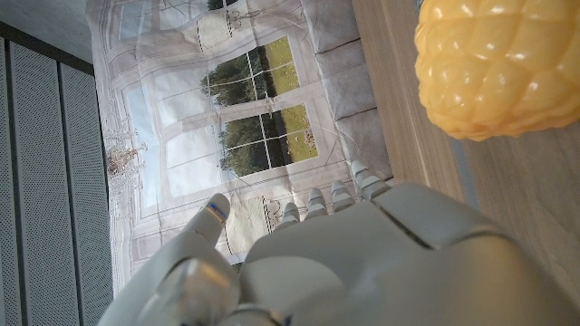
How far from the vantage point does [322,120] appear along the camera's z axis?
524 mm

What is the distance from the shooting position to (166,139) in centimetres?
57.1

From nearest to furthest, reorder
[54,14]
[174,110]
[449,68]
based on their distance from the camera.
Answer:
[449,68] < [174,110] < [54,14]

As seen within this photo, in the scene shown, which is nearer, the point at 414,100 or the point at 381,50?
the point at 414,100

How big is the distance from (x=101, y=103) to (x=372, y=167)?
2.897 ft

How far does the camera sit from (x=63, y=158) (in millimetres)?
1106

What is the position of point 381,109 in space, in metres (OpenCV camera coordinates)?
(0.225, -0.127, 0.470)

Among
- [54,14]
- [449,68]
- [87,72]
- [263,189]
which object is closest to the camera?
[449,68]

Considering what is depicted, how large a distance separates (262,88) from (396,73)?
13.35 inches

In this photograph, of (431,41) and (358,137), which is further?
(358,137)

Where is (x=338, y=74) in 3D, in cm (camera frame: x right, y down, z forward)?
(14.0, -22.7, 53.2)

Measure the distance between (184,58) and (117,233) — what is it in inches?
21.20

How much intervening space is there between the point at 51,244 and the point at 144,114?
946mm

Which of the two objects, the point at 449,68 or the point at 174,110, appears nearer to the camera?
the point at 449,68

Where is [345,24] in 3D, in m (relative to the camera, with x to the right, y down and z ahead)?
(0.163, -0.356, 0.545)

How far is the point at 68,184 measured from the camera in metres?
1.10

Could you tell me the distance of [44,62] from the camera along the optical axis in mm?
1135

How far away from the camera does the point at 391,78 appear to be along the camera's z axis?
0.38 m

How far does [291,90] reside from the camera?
1.820 ft

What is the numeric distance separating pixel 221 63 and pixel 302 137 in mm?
328

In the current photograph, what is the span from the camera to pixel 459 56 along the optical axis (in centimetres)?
10.3

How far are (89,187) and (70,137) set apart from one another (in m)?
0.28

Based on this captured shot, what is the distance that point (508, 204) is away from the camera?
7.26 inches
